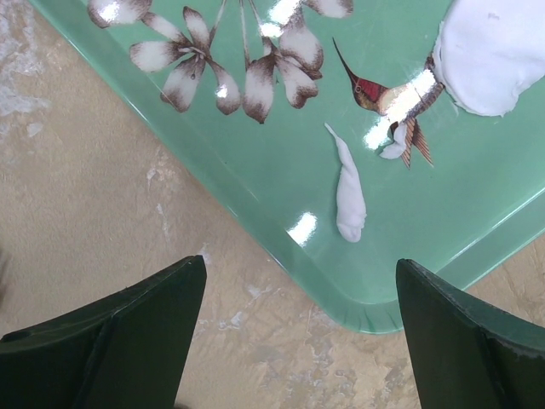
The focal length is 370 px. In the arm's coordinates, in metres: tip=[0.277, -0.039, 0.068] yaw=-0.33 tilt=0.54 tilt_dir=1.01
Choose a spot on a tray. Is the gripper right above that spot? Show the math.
Tray: at (460, 210)
Where the gripper would land: (289, 219)
Offset right in the picture ≈ 0.102 m
Offset up in the picture ≈ 0.000 m
Picture right, in the arm's axes = (cos(yaw), sin(yaw)) = (cos(-0.33), sin(-0.33)) = (0.946, -0.324)
Picture up, in the arm's axes = (-sin(yaw), cos(yaw)) = (0.324, 0.946)
Move = offset right × picture right + offset up × picture up = 0.102 × (0.946, -0.324) + 0.000 × (0.324, 0.946) = (0.096, -0.033) m
New position = tip + move = (0.277, -0.039) + (0.096, -0.033) = (0.373, -0.072) m
Distance to move = √(0.096² + (-0.033)²) = 0.102 m
Lined up (within 0.02 m)? 0.102 ≥ 0.02, so no
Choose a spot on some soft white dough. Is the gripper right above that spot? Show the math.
Soft white dough: at (507, 40)
Where the gripper would land: (289, 219)
Offset right in the picture ≈ 0.111 m
Offset up in the picture ≈ 0.094 m
Picture right, in the arm's axes = (cos(yaw), sin(yaw)) = (cos(-0.33), sin(-0.33)) = (0.946, -0.324)
Picture up, in the arm's axes = (-sin(yaw), cos(yaw)) = (0.324, 0.946)
Move = offset right × picture right + offset up × picture up = 0.111 × (0.946, -0.324) + 0.094 × (0.324, 0.946) = (0.135, 0.053) m
New position = tip + move = (0.277, -0.039) + (0.135, 0.053) = (0.412, 0.014) m
Distance to move = √(0.135² + 0.053²) = 0.145 m
Lined up (within 0.02 m)? 0.145 ≥ 0.02, so no
